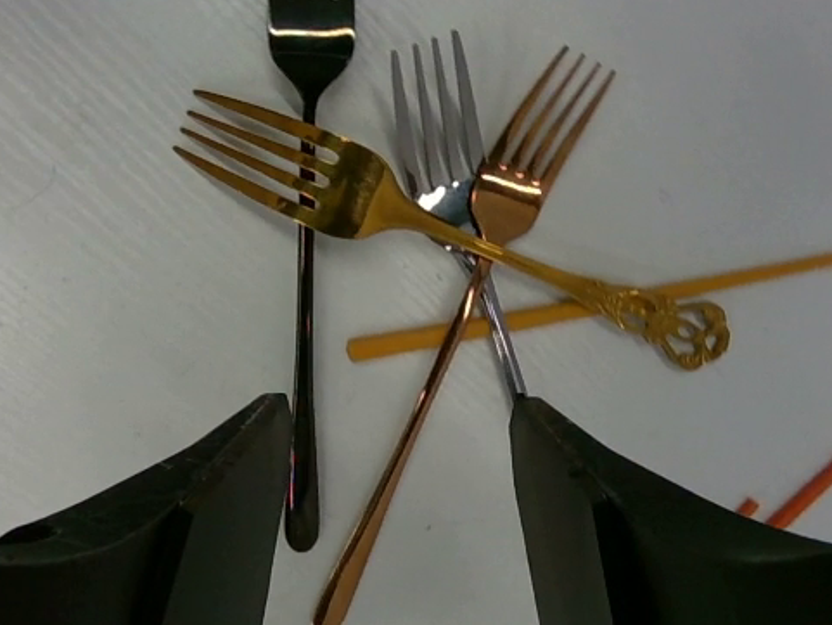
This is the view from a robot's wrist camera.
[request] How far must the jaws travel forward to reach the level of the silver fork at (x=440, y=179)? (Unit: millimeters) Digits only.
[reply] 91
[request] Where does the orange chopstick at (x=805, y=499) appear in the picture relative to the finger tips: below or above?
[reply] below
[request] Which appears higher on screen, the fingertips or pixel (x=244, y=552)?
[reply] the fingertips
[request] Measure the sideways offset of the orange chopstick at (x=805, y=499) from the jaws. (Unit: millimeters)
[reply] right 162
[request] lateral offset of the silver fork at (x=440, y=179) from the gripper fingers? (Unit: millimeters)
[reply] right 13
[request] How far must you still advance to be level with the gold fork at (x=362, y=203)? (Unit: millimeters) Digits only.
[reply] 70
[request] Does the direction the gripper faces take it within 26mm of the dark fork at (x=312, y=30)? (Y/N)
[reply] N
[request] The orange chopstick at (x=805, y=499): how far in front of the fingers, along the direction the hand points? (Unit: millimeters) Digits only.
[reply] 40
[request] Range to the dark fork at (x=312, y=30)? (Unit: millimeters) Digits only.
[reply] 183
